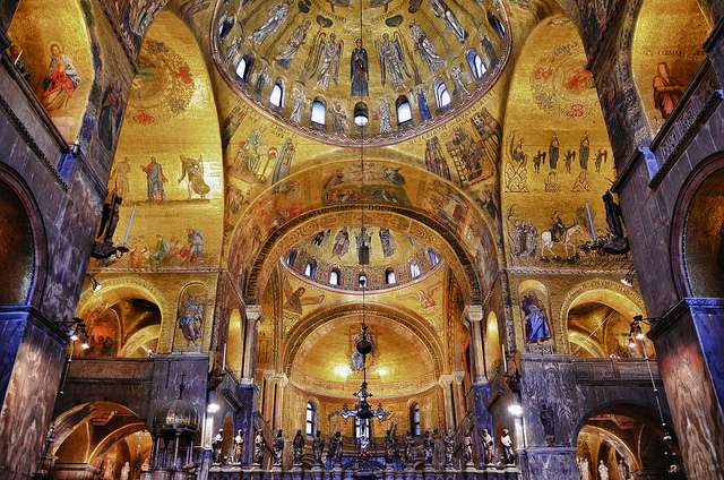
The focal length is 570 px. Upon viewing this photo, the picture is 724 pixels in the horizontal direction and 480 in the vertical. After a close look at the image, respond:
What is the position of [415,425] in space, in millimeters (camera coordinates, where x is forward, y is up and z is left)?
(29422, -9594, -2787)

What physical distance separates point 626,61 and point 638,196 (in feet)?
8.04

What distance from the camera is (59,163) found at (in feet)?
29.5

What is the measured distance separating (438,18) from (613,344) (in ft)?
43.9

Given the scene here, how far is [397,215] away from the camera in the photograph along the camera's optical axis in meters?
22.1

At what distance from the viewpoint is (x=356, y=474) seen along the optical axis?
45.8 ft

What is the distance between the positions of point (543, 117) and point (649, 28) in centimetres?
783

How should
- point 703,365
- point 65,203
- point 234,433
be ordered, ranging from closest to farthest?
point 703,365 → point 65,203 → point 234,433

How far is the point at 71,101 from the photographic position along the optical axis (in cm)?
967

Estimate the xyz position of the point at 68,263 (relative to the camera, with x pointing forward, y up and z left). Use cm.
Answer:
(902, -37, 467)

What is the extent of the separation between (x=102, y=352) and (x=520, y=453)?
14.5 meters

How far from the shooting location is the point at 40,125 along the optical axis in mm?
8328

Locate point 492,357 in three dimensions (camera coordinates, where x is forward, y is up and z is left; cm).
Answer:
(1975, -408, -455)

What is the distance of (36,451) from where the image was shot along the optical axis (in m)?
8.08

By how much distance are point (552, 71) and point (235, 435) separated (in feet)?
50.1

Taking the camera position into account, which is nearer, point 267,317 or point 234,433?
point 234,433

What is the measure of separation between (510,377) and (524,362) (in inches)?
23.8

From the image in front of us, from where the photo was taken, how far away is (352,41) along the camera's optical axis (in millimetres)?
20953

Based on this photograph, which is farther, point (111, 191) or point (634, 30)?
point (111, 191)

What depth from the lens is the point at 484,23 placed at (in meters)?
17.8

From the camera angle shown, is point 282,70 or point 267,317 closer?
point 282,70

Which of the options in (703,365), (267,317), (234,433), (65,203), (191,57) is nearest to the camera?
(703,365)

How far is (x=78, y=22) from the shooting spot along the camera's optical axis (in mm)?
9492
